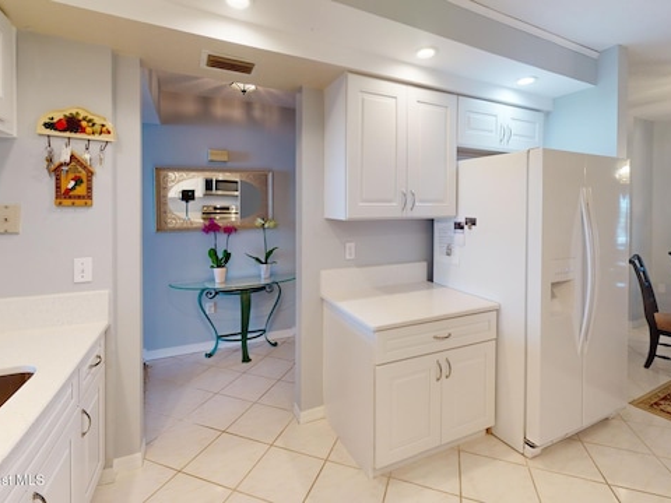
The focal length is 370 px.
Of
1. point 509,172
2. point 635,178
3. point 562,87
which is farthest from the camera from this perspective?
point 635,178

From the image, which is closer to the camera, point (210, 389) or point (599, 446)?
point (599, 446)

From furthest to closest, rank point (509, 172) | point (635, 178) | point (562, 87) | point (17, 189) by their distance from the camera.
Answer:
point (635, 178) > point (562, 87) > point (509, 172) > point (17, 189)

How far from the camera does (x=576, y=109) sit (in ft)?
9.20

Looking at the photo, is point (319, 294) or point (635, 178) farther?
point (635, 178)

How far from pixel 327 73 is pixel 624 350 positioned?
102 inches

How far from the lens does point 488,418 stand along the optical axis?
2230 millimetres

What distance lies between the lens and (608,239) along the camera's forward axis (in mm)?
2285

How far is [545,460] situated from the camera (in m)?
2.09

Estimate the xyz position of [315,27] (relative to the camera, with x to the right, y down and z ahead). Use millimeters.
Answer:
(-103, -1134, 1858)

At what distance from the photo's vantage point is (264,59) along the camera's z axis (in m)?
1.96

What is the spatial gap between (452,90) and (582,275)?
1416 millimetres

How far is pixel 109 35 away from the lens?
170 centimetres

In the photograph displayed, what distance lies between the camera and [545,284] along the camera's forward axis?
6.66 feet

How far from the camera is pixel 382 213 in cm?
227

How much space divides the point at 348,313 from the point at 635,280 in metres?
4.37

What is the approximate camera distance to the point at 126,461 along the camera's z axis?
197 centimetres

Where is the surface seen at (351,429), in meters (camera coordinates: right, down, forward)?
(0.09, 1.01, 2.09)

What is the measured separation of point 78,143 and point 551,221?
246 centimetres

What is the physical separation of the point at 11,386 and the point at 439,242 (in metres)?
2.44

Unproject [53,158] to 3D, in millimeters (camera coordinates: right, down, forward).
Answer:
(-1326, -437, 1716)

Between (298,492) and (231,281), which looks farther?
(231,281)

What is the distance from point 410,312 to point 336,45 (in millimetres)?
1527
